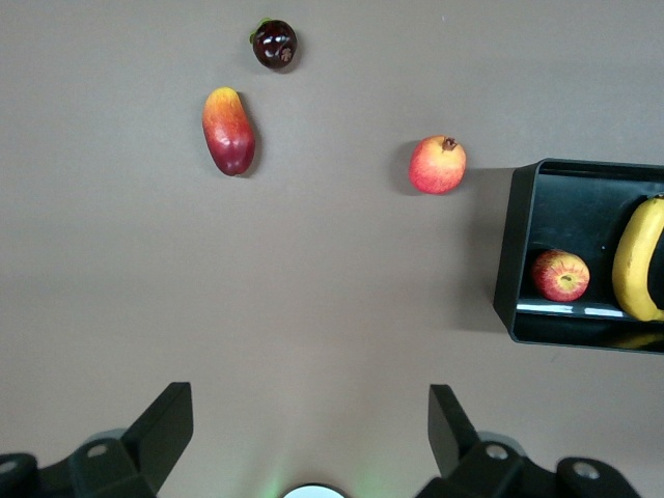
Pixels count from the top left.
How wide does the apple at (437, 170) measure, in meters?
That'd be about 0.072 m.
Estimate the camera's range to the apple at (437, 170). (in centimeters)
The camera is 52.6 cm from the apple at (437, 170).
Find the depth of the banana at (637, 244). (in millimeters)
Looks like 566 mm.
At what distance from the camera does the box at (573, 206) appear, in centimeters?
Estimated at 59.7 cm.
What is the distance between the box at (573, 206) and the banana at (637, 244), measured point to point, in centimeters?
9.8 cm or so.
